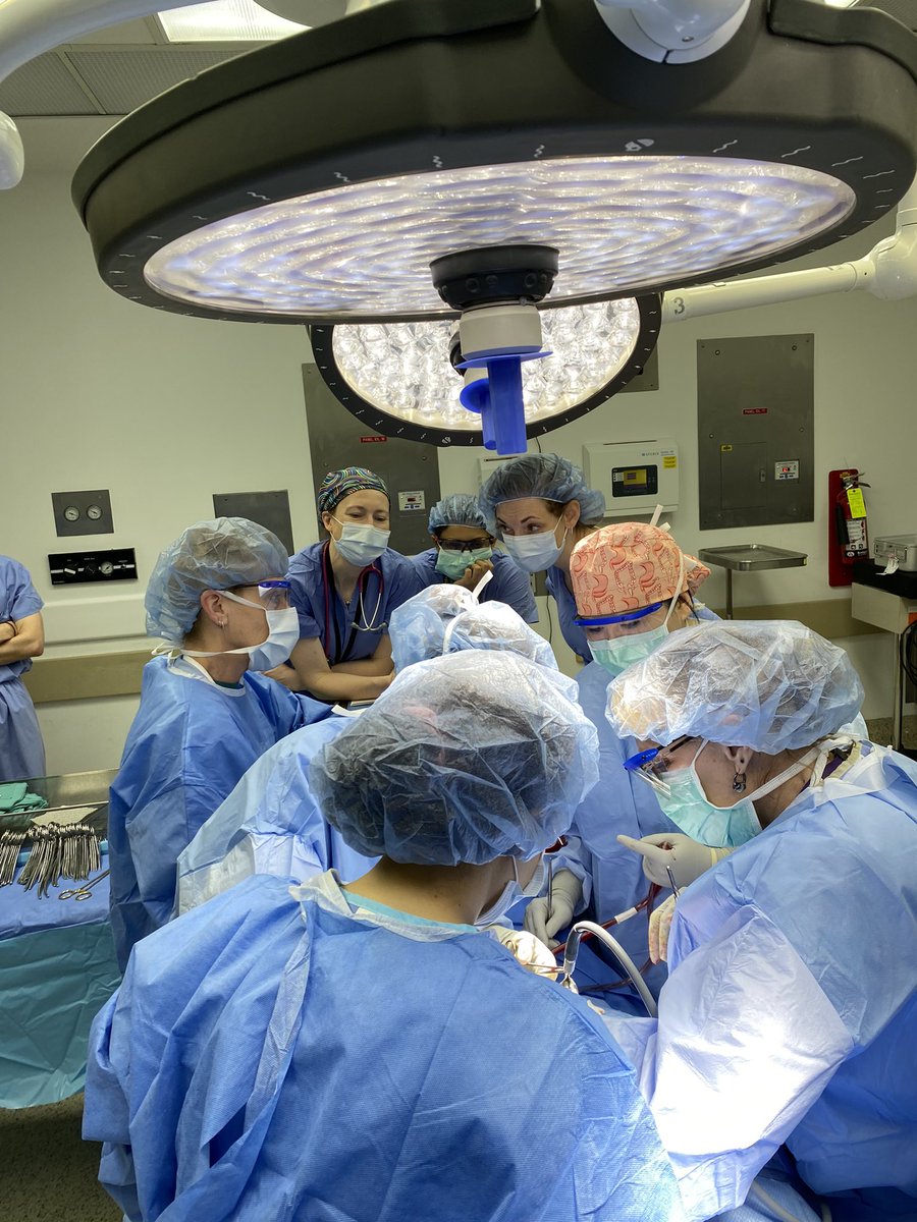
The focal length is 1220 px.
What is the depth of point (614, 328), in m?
1.002
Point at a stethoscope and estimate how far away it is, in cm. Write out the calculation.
Position in the image: (361, 605)
Endpoints: (329, 544), (346, 659)
Size in pixels = sqrt((346 - 329)^2 + (659 - 544)^2) = 116 px
Physical size: about 23.2 cm
Depth = focal length * physical size / size in pixels = 1220 * 23.2 / 116 = 244.0 cm
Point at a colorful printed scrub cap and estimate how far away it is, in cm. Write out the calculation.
Position in the image: (630, 569)
Endpoints: (570, 576), (708, 568)
Size in pixels = sqrt((708 - 570)^2 + (576 - 568)^2) = 138 px
Physical size: about 20.2 cm
Depth = focal length * physical size / size in pixels = 1220 * 20.2 / 138 = 178.6 cm
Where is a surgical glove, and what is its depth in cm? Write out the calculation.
Position in the image: (673, 856)
Endpoints: (618, 843), (727, 855)
Size in pixels = sqrt((727 - 618)^2 + (855 - 843)^2) = 110 px
Physical size: about 13.8 cm
Depth = focal length * physical size / size in pixels = 1220 * 13.8 / 110 = 153.1 cm
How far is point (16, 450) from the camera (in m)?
3.194
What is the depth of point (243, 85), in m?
0.680
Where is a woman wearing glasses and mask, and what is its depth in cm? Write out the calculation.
Position in the image: (617, 635)
Endpoints: (599, 977), (640, 521)
Size in pixels = sqrt((640 - 599)^2 + (977 - 521)^2) = 458 px
Physical size: about 66.3 cm
Depth = focal length * physical size / size in pixels = 1220 * 66.3 / 458 = 176.6 cm
